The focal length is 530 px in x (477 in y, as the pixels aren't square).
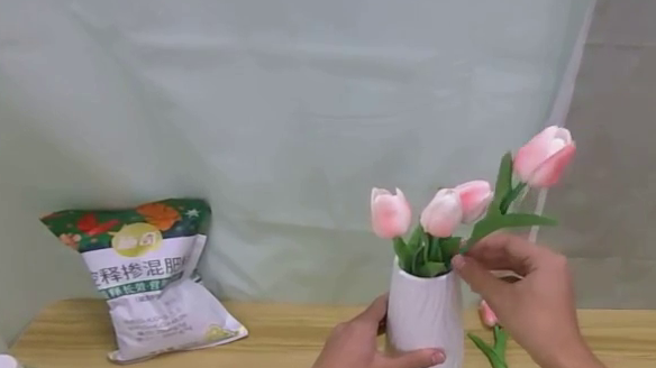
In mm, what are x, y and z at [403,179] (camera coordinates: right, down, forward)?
(86, -6, 616)

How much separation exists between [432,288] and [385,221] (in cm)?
8.6

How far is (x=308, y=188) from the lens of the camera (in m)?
0.647

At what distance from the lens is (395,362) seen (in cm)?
46.4

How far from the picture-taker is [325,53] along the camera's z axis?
559 millimetres

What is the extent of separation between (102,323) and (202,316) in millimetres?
153

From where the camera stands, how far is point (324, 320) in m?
0.726

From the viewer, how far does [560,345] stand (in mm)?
353

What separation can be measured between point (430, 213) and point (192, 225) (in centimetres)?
38.5

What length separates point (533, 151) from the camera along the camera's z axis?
1.077 feet

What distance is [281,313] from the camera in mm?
748

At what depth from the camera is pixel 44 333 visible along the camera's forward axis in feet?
2.515

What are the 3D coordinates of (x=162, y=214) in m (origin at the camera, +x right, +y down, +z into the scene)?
(-0.192, 0.044, 0.701)

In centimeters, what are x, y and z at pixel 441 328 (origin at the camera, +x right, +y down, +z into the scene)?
(10.2, 14.8, 47.0)

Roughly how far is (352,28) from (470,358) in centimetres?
44.5

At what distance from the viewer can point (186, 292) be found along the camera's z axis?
0.704 metres
